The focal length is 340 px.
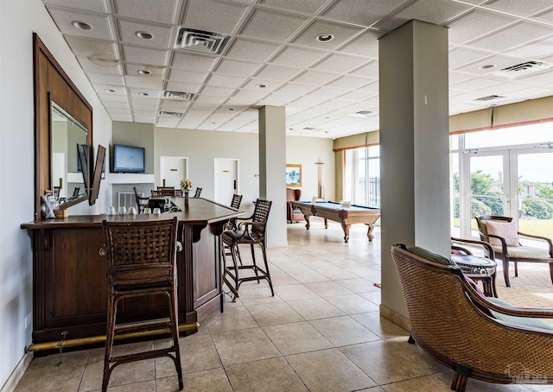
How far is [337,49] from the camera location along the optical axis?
3.83 m

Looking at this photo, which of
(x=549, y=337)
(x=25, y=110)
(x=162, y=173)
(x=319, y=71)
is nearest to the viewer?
(x=549, y=337)

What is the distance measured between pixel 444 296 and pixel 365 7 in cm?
238

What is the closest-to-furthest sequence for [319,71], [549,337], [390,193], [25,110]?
[549,337] < [25,110] < [390,193] < [319,71]

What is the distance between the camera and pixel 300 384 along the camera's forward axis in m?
2.23

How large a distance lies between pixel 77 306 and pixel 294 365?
70.7 inches

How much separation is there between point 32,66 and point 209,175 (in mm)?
7857

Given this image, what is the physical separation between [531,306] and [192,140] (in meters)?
8.90

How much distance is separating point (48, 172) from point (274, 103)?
4378mm

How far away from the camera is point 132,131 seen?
9055mm

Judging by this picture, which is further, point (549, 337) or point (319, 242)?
point (319, 242)

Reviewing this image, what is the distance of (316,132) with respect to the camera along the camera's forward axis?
1057cm

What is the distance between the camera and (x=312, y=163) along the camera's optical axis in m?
11.9

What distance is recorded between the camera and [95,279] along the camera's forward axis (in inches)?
109

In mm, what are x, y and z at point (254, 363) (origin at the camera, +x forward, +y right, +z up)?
(2502, -163, -1246)

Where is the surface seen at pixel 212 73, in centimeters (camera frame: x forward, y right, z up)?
(473, -90, 171)

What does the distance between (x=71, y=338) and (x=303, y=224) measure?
8430 millimetres

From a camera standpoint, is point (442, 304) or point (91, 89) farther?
point (91, 89)

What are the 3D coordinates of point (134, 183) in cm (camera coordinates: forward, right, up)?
(912, -384, 34)

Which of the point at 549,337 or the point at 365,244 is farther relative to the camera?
the point at 365,244

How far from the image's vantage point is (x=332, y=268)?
538cm

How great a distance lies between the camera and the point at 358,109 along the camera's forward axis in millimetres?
7086

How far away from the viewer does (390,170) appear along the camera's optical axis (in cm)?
331
